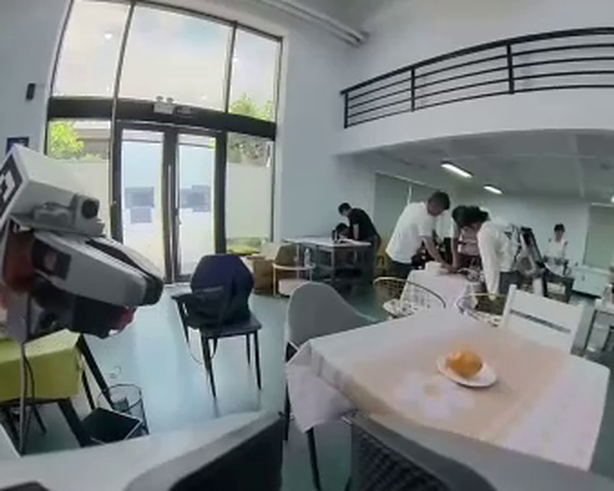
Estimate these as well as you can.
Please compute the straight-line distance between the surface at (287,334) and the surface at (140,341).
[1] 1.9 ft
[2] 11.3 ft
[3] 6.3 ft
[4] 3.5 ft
3

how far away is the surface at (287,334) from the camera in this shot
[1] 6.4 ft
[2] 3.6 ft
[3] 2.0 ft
2

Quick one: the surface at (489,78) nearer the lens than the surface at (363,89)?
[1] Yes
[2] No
1

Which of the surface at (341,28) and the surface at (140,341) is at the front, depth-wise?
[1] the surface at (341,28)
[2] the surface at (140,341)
2

